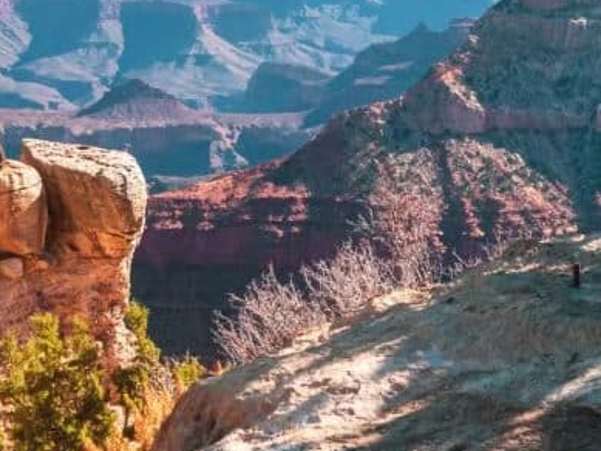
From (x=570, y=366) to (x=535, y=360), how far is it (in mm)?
252

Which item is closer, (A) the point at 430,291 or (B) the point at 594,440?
(B) the point at 594,440

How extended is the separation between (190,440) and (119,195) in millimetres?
17936

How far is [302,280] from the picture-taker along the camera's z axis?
75.2 meters

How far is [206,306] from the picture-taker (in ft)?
246

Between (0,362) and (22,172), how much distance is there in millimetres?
3591

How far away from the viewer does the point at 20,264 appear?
24657 millimetres

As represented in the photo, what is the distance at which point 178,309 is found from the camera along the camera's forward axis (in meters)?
74.4

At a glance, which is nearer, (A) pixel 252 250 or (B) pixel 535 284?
(B) pixel 535 284

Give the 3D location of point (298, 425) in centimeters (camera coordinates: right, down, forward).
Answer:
(-2, 101, 678)

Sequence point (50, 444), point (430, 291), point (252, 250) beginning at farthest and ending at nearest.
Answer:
point (252, 250), point (50, 444), point (430, 291)

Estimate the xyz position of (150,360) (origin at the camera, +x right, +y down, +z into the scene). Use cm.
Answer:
(-179, 162, 1575)

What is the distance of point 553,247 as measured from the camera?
9.58 m

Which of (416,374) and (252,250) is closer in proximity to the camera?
(416,374)

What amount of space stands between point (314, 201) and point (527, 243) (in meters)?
70.1

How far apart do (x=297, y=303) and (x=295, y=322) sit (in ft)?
7.02

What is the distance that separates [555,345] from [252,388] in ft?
5.54

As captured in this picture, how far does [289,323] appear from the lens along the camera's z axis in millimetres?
29829

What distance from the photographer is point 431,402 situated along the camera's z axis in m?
6.89

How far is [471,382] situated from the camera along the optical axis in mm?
7049

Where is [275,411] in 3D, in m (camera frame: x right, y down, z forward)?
(-0.14, 0.98, 7.07)

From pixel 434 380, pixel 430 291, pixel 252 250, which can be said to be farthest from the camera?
pixel 252 250

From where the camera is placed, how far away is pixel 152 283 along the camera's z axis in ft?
258
